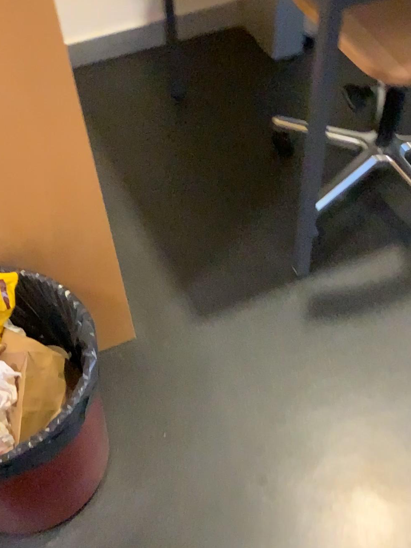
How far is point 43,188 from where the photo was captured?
107cm

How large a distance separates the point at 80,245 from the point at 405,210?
0.89m

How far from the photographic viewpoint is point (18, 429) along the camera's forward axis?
3.36 feet

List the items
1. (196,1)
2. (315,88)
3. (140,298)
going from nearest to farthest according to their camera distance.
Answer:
1. (315,88)
2. (140,298)
3. (196,1)

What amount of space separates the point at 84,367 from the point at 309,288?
2.14ft

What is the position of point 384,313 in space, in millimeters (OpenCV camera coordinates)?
(403, 90, 1481)

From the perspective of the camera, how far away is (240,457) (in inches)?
50.6

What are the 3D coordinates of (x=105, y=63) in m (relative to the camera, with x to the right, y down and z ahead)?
(-0.31, -0.65, 2.09)

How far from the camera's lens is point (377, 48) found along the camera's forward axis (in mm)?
1322

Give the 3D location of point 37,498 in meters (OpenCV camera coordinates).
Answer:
(-0.28, 0.37, 1.10)

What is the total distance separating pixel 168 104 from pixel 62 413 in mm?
1198

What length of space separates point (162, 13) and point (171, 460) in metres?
1.39

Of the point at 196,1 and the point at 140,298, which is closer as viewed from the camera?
the point at 140,298

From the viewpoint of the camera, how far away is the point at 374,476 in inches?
49.2

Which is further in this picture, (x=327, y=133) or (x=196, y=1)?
(x=196, y=1)

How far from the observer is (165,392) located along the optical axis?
1387mm

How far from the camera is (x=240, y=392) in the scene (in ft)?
4.52

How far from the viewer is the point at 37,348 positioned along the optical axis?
3.46 ft

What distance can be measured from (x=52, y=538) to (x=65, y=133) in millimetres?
723

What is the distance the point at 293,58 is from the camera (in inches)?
82.0

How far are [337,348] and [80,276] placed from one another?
1.87 ft

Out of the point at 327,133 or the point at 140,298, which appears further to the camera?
the point at 327,133

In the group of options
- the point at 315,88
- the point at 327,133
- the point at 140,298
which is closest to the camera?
the point at 315,88
